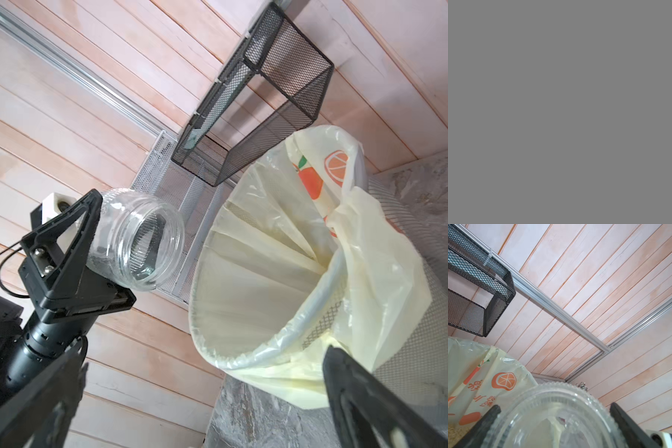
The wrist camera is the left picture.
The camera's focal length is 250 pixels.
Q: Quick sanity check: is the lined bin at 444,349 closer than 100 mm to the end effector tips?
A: no
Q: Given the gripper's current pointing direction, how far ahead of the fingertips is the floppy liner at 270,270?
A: around 25.8 cm
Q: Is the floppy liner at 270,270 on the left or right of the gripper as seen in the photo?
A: right
